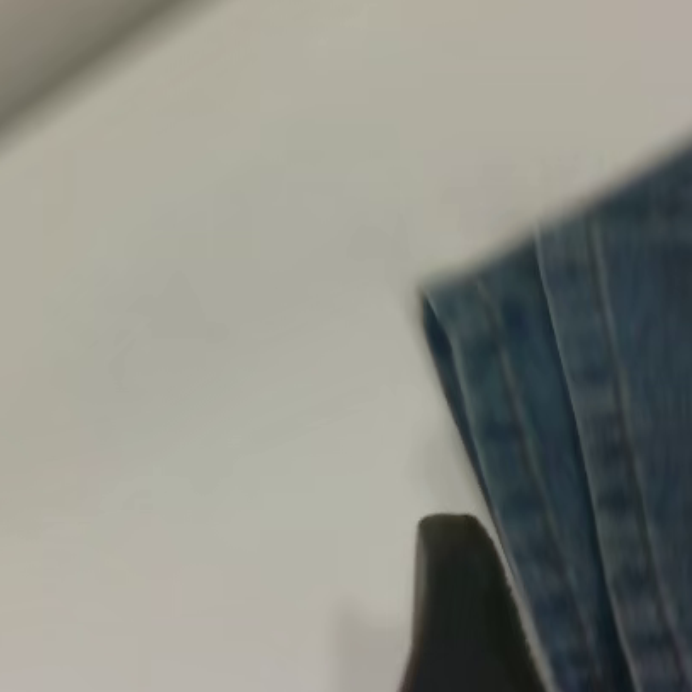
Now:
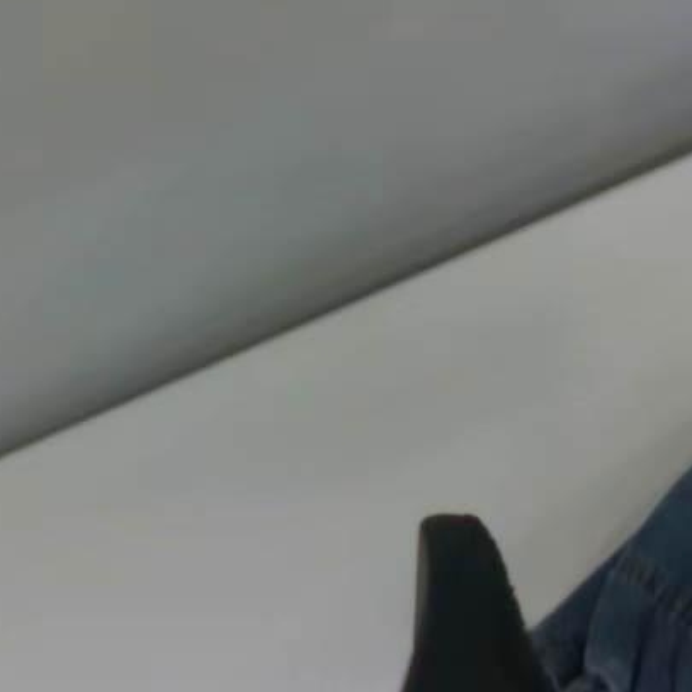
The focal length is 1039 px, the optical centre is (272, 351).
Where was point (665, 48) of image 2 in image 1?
out of view
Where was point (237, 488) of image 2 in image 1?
[40, 276]
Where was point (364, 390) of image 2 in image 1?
[207, 98]
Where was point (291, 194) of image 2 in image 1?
out of view
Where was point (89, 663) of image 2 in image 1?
out of view
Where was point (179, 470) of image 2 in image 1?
out of view
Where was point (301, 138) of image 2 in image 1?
out of view
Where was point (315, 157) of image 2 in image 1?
out of view
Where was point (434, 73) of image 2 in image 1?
out of view
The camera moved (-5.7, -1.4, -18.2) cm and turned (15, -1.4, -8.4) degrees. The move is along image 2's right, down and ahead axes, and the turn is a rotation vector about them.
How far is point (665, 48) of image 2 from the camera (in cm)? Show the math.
In image 1: out of view, so can't triangulate
Estimated depth ≈ 57.4 cm
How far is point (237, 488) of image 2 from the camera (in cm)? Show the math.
In image 1: (40, 276)
Lens distortion: small
Without the rotation = (40, 276) rotated by (-15, 1.4, 8.4) degrees = (57, 517)
Shift in x = 57 - 237 = -180 px
Pixels from centre = 57 - 272 = -215 px
Depth = (focal length · move right - pixels from centre · move ahead) / shift = (1039 · (-5.7) - (-215) · (-18.2)) / (-180) = (-5922.3 - 3913) / (-180) = -9835.3 / (-180) = 54.6 cm
